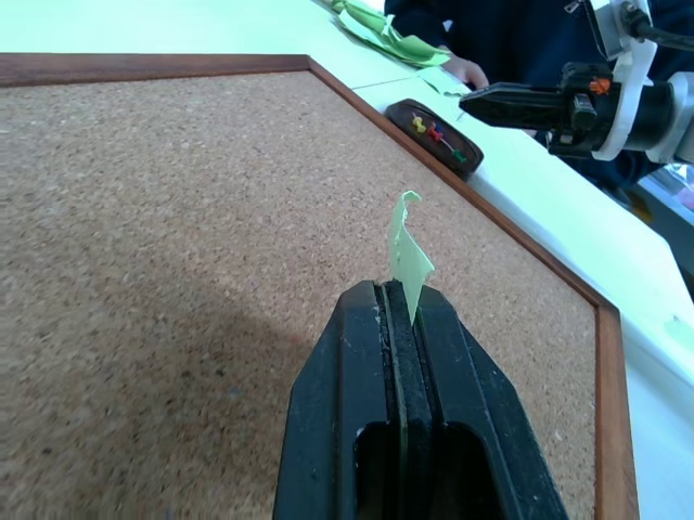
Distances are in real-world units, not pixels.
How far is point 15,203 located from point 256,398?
9.4cm

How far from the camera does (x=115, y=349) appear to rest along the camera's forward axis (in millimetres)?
111

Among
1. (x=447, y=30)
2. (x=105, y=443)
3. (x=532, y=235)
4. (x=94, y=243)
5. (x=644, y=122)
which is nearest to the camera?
(x=105, y=443)

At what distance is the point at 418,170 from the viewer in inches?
11.71

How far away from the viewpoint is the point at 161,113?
193 mm

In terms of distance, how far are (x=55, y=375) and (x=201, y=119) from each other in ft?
0.475

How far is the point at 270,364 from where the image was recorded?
0.433 feet

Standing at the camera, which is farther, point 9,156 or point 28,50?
point 28,50

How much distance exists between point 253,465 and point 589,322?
0.241 meters

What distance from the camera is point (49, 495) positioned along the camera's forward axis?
8.5 cm

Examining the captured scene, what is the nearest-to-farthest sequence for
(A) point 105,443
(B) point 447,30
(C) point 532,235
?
1. (A) point 105,443
2. (C) point 532,235
3. (B) point 447,30

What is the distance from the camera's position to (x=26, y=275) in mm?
112

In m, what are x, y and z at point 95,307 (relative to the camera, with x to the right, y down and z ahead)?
(-0.069, 0.011, 0.116)

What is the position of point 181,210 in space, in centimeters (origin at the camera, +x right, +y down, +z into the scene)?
(-6.1, -2.1, 15.7)

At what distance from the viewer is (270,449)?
0.114 meters

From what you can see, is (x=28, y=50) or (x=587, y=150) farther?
(x=587, y=150)

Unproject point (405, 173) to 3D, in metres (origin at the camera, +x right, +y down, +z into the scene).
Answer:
(0.040, -0.063, 0.284)

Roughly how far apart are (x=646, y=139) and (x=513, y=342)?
18.5 cm

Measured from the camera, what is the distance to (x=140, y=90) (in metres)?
0.198

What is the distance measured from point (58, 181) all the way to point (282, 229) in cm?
8.1

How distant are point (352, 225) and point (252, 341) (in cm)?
9.2

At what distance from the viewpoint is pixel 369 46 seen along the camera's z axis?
50.9 cm

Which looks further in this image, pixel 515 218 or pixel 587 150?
pixel 515 218
